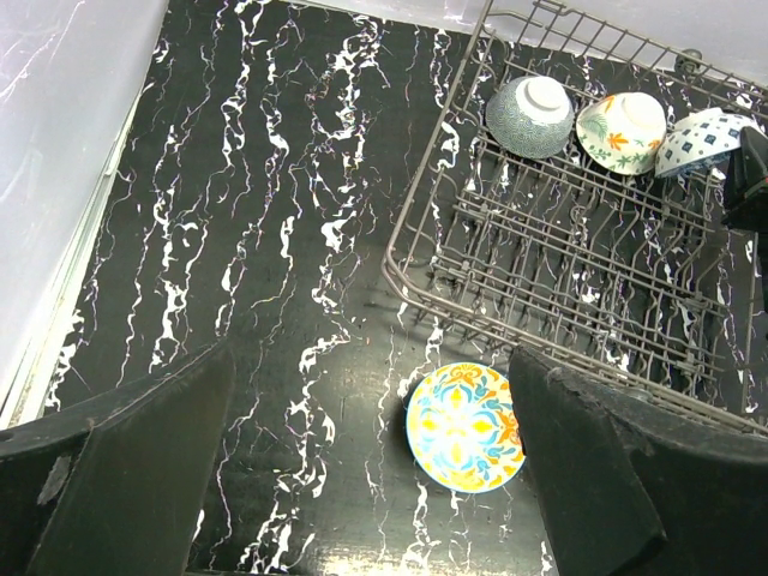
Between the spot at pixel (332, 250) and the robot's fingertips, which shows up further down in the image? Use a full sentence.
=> In the image, the robot's fingertips appear further down.
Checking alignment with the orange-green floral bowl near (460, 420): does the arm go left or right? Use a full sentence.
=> Compared with the jaws, the orange-green floral bowl near (460, 420) is off to the right.
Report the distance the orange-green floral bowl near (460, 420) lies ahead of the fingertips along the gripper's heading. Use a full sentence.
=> Moving straight along its axis, the tool tip reaches the level of the orange-green floral bowl near (460, 420) after 0.13 metres.
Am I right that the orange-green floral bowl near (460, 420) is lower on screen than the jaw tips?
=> Yes.
